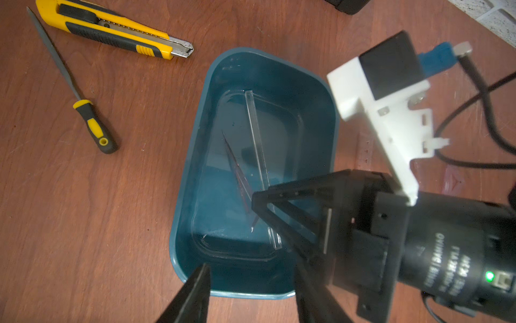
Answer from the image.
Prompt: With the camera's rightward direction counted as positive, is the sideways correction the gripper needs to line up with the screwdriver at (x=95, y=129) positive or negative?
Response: Negative.

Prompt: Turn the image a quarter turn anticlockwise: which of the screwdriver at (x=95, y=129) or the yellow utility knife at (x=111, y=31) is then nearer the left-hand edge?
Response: The yellow utility knife.

